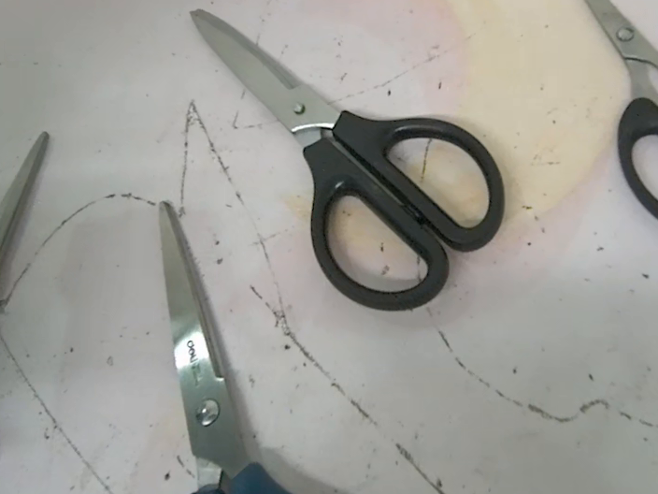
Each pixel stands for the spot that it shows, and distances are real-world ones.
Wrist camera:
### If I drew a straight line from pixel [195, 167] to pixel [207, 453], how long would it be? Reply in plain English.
Measured point to point, pixel [195, 167] and pixel [207, 453] are 10.2 cm apart.

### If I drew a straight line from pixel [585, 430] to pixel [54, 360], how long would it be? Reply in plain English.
Measured point to point, pixel [585, 430] and pixel [54, 360] are 17.8 cm apart.

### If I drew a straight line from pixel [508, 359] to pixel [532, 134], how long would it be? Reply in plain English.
Measured point to point, pixel [508, 359] and pixel [532, 134] are 7.7 cm apart.

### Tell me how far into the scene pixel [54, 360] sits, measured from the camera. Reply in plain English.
Relative to the camera, pixel [54, 360] sits at a depth of 23.7 cm.

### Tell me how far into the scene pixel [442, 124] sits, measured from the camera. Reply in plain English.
From the viewpoint of this photo, pixel [442, 124] is 21.7 cm away.

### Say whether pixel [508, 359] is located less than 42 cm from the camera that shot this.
yes

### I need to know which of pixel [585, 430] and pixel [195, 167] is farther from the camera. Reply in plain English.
Between pixel [585, 430] and pixel [195, 167], the more distant from the lens is pixel [195, 167].

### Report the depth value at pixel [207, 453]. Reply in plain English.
Along the camera's viewing axis, pixel [207, 453] is 20.3 cm out.

